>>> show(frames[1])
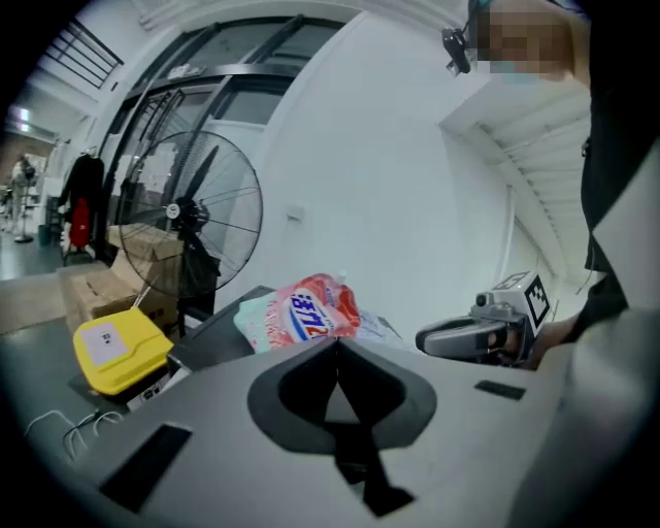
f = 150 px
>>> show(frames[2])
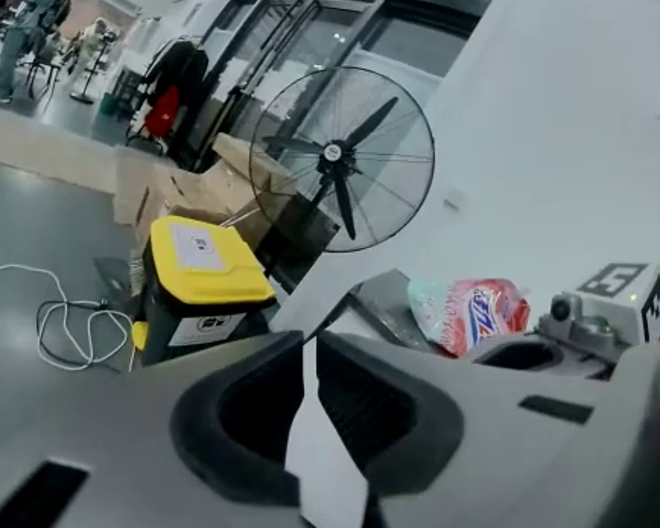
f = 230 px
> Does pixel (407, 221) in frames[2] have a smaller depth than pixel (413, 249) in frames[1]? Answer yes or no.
yes
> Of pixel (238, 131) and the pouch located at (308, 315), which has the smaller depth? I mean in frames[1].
pouch located at (308, 315)
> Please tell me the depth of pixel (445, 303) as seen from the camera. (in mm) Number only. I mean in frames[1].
1081
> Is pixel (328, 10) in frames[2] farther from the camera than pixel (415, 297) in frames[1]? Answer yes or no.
yes
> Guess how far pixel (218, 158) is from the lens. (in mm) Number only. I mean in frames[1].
534
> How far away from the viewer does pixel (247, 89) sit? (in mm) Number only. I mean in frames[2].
1775
